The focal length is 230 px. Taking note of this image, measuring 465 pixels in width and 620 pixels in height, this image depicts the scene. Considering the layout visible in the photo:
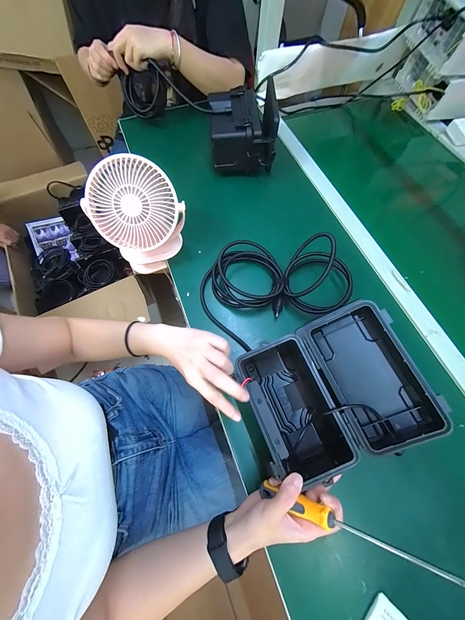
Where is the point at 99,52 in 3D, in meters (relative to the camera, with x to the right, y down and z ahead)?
(-0.304, -0.588, 0.520)

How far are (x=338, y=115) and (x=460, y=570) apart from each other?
3.550ft

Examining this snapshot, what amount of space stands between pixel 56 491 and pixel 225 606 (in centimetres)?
114.5

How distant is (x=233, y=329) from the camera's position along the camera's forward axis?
42.9cm

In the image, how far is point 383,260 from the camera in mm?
486

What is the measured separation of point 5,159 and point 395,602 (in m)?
2.07

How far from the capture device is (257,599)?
83.4 centimetres

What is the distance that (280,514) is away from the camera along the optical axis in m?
0.26

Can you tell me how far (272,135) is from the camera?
0.48 meters

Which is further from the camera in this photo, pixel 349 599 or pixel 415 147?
pixel 415 147

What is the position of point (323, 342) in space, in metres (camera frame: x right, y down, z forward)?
(0.135, 0.049, 0.338)

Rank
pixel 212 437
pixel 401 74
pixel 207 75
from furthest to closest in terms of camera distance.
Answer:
pixel 401 74 → pixel 207 75 → pixel 212 437

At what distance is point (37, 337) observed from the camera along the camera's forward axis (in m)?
0.32

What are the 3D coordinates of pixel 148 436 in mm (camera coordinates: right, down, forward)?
(-151, 227, 408)

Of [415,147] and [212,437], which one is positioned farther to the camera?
[415,147]

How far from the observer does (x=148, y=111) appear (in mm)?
622

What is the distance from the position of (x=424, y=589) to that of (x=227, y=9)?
3.824ft

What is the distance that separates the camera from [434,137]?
2.165 ft

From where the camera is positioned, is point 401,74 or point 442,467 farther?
point 401,74

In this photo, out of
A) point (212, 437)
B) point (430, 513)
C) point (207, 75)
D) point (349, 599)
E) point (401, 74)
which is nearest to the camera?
point (349, 599)

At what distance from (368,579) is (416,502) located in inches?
4.91

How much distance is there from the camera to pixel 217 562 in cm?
28.3

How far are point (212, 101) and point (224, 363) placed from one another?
1.989 feet
